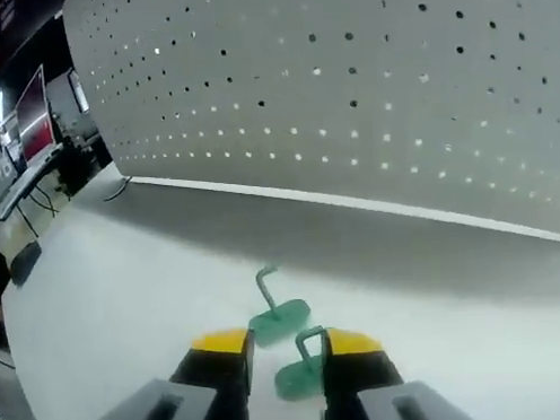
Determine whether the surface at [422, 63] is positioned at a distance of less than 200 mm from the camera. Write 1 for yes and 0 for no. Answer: 1
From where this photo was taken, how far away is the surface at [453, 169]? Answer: 15.6 cm
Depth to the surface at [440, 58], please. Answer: 10.7 cm
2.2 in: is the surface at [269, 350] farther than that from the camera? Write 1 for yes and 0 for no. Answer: 1
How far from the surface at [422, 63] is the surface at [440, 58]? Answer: 1.5 cm
